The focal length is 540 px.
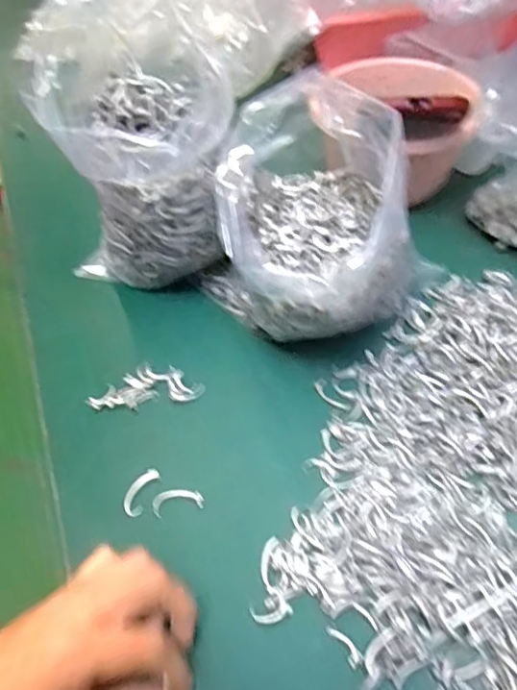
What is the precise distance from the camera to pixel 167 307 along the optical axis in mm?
447

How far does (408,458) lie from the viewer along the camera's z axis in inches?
13.59

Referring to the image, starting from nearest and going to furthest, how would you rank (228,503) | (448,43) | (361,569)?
1. (361,569)
2. (228,503)
3. (448,43)

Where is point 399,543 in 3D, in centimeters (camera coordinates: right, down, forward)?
(8.0, 11.2, 30.7)

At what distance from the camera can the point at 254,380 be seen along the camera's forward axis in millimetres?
393

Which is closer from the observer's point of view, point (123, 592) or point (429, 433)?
point (123, 592)

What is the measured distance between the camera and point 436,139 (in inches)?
16.76

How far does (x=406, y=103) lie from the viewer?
15.19 inches

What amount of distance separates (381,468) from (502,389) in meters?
0.103

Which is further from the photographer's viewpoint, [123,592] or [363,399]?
[363,399]

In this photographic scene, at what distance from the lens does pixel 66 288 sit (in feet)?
1.529

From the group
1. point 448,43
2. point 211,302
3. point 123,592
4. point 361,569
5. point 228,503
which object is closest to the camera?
point 123,592

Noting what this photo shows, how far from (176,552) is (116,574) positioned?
5.5 cm

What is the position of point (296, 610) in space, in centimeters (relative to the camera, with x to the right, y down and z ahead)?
(2.1, 14.4, 29.4)

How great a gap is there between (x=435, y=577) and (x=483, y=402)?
12.4 centimetres

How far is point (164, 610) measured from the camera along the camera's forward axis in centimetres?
27.6

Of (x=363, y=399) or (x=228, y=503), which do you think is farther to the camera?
(x=363, y=399)

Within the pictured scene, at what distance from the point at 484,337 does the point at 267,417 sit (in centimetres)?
16.5

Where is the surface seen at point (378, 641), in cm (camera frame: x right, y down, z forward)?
(6.1, 15.2, 27.9)

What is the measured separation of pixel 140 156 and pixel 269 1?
336mm

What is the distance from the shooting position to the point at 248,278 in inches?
13.00

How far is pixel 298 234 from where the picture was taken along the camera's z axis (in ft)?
1.193

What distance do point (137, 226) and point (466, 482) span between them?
276mm
